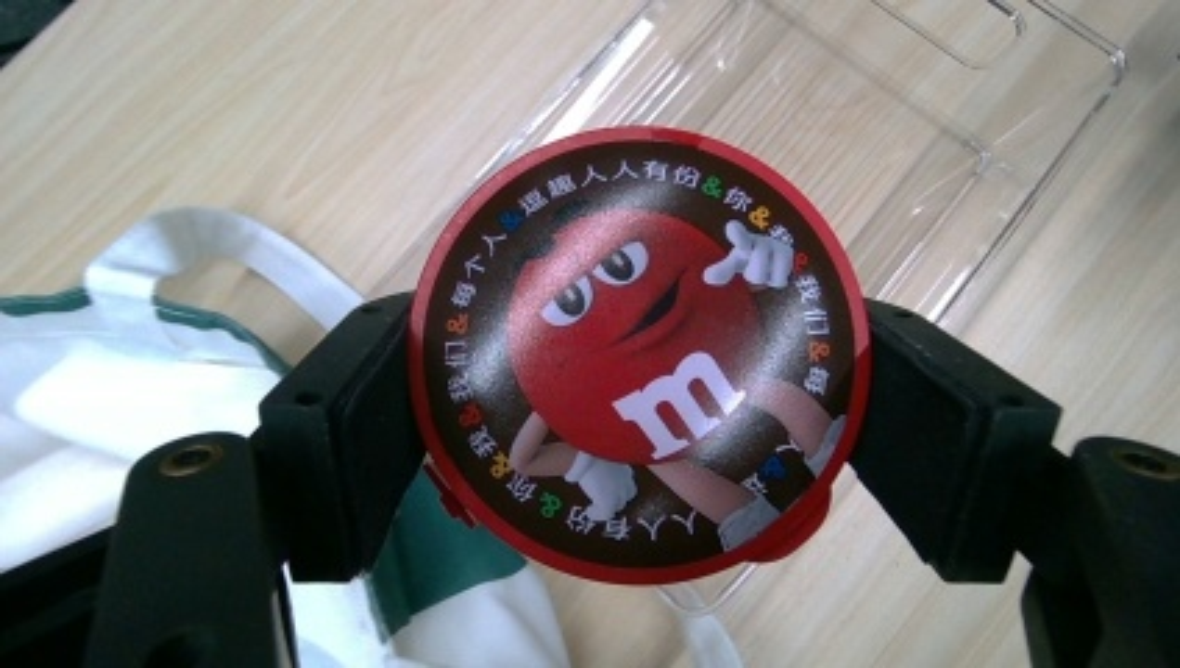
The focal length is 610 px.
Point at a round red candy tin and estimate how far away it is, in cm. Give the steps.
Pixel: (641, 324)
Endpoints: (410, 356), (866, 356)
Span in the image = 866 - 410 = 456 px
Real span ~ 6.7 cm
Distance = focal length * real span / span in the image = 610 * 6.7 / 456 = 9.0 cm
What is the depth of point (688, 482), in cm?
8.6
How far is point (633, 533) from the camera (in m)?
0.085
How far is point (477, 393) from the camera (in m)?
0.088
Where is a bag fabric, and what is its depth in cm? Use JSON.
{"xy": [137, 371], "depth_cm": 24.1}
